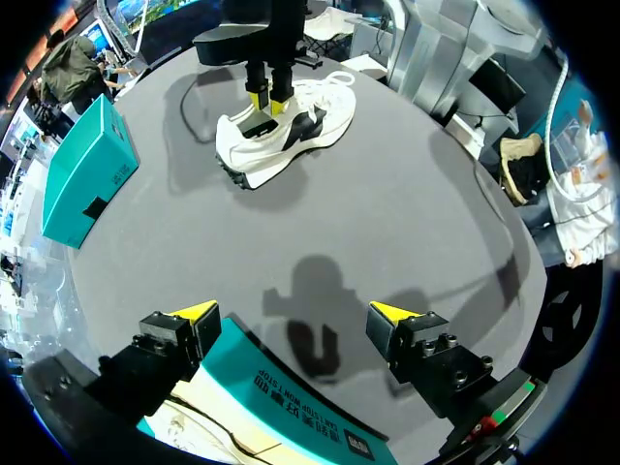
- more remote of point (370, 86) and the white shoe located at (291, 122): Point (370, 86).
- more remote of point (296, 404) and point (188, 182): Point (188, 182).
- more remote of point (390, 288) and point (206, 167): Point (206, 167).
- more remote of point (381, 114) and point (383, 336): Point (381, 114).
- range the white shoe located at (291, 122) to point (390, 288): 11in.
